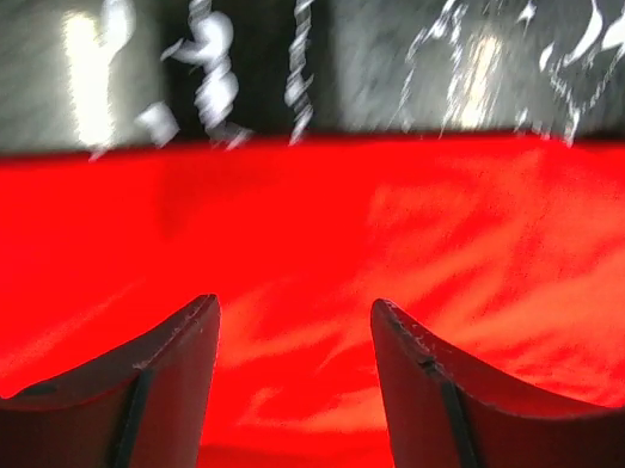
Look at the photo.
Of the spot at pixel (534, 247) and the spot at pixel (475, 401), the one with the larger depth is the spot at pixel (534, 247).
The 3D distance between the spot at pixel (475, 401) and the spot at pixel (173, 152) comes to 11 centimeters.
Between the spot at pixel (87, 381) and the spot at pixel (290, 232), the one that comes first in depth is the spot at pixel (87, 381).
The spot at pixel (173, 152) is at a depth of 14 centimeters.
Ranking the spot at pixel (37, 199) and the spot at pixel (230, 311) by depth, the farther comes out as the spot at pixel (230, 311).
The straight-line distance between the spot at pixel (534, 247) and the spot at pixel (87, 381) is 16 centimeters.
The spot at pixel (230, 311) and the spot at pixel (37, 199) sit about 7 centimeters from each other.
